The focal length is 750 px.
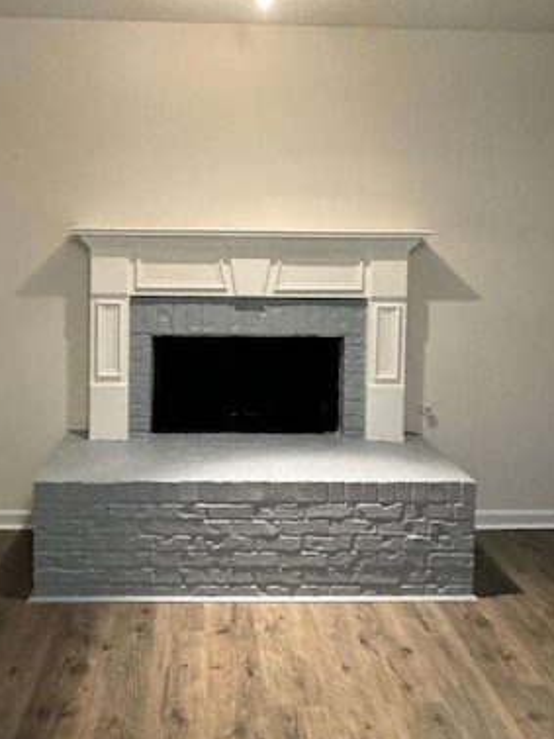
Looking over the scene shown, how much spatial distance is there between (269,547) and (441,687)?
0.85 m

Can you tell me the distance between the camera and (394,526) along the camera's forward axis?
10.9 feet

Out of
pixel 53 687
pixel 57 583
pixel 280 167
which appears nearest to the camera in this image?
pixel 53 687

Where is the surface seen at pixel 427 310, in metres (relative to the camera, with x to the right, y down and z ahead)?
(0.77, -0.33, 3.98)

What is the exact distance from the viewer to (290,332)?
3.83 m

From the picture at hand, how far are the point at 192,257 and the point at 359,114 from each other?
1.13 m

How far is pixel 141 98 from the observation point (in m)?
3.60

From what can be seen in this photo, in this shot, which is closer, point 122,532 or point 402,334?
point 122,532

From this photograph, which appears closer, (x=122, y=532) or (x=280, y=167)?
(x=122, y=532)

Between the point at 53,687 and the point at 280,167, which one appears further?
the point at 280,167

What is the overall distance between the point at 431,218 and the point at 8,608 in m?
2.68

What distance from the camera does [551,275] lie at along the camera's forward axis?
4.01 m

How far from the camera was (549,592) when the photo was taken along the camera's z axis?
346 cm

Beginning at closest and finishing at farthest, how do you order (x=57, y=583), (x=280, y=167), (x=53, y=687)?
(x=53, y=687)
(x=57, y=583)
(x=280, y=167)

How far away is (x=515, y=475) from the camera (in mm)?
4157

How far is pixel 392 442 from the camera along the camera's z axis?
12.8 feet

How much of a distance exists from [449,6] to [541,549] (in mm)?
2626

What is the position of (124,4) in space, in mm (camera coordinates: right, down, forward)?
(-708, -1695, 3232)

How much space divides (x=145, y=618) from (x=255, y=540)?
1.75ft

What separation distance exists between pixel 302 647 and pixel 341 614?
319 mm

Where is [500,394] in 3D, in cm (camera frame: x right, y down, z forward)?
(115, 10, 409)

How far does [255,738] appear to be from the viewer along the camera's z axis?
241 cm

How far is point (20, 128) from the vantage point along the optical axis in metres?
3.56
